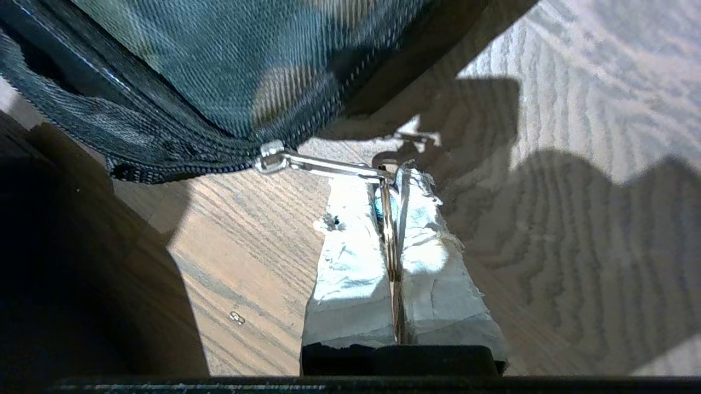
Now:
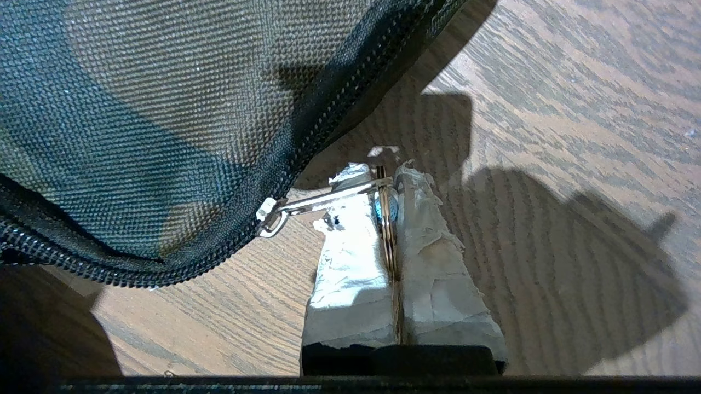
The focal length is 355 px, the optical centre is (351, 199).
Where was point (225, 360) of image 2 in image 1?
[288, 305]
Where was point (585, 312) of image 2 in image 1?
[686, 287]
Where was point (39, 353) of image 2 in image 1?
[121, 284]
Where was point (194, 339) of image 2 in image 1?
[260, 282]
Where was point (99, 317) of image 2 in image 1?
[173, 254]
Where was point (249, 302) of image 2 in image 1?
[316, 249]
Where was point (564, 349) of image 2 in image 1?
[654, 326]
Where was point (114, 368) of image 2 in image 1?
[186, 304]
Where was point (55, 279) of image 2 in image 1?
[136, 215]
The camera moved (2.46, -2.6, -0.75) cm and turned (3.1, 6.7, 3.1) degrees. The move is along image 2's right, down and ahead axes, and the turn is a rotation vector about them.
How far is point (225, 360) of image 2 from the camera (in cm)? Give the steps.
Same point in image 1: (288, 305)
Lens distortion: small
Without the rotation = (288, 305) rotated by (-3.1, -6.7, -3.1) degrees = (249, 334)
Parallax in y = 334 - 360 = -26 px
Pixels from centre = 334 - 199 = 135 px
Depth = (focal length * move down - pixels from centre * move ahead) / parallax = (355 * (-2.6) - 135 * (-0.75)) / (-26) = (-923 - (-101.25)) / (-26) = -821.75 / (-26) = 31.6 cm
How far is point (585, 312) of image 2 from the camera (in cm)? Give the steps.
Same point in image 1: (686, 287)
Lens distortion: small
Without the rotation = (686, 287) rotated by (-3.1, -6.7, -3.1) degrees = (623, 282)
Parallax in x = 623 - 585 = 38 px
Pixels from centre = 623 - 351 = 272 px
Depth = (focal length * move right - pixels from centre * move ahead) / parallax = (355 * 2.46 - 272 * (-0.75)) / 38 = (873.3 - (-204)) / 38 = 1077.3 / 38 = 28.3 cm
